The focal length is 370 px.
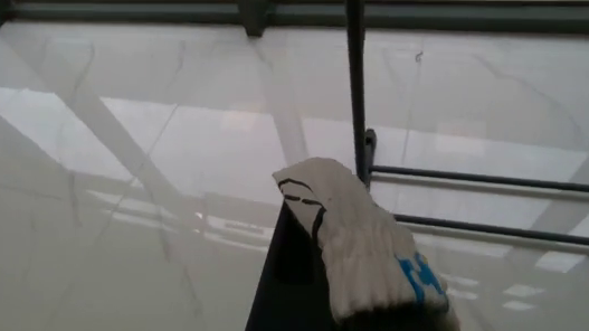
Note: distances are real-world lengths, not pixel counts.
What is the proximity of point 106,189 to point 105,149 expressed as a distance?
18.2 centimetres

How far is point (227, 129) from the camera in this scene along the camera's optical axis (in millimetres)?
1242

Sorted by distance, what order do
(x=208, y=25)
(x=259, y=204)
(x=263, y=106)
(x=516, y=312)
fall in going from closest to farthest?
(x=516, y=312)
(x=259, y=204)
(x=263, y=106)
(x=208, y=25)

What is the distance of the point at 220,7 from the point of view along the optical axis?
155.8 centimetres

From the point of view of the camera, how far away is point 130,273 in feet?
3.242

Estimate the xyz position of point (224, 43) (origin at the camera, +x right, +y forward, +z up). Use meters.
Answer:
(-0.293, 1.519, 0.507)

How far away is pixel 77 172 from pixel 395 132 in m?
1.071

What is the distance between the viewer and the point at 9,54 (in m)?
1.756

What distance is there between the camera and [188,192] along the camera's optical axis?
1116 mm

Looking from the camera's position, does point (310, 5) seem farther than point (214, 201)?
Yes

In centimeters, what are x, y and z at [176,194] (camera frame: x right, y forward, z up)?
(-36.9, 112.0, -8.9)

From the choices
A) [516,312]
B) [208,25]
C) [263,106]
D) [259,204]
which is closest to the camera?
[516,312]

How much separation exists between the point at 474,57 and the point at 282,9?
2.448 ft

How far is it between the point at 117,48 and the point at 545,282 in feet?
5.798

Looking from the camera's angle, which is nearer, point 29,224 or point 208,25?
point 29,224

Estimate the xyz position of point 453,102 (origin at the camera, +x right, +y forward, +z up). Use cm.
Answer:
(49.3, 114.9, 19.6)

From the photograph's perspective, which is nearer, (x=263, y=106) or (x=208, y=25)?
(x=263, y=106)

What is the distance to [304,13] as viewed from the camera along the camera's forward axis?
1.451m

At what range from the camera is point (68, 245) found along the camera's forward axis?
1069 mm

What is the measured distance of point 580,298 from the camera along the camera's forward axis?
785mm

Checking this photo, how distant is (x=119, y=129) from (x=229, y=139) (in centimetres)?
45.0

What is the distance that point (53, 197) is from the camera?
1.189 meters

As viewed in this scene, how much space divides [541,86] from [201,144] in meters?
1.083
